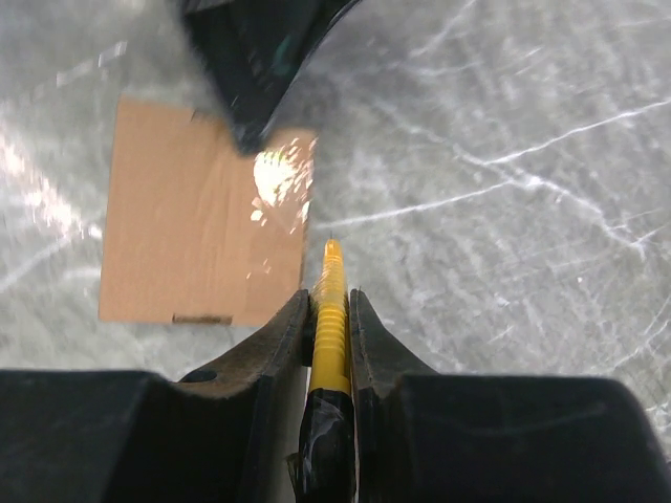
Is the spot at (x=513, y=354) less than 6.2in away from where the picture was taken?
no

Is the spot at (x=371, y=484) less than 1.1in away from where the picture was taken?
no

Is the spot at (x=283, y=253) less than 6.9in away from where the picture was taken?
no

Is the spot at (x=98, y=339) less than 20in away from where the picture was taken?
yes

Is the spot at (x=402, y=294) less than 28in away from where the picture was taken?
yes

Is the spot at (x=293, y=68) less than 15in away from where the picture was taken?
yes

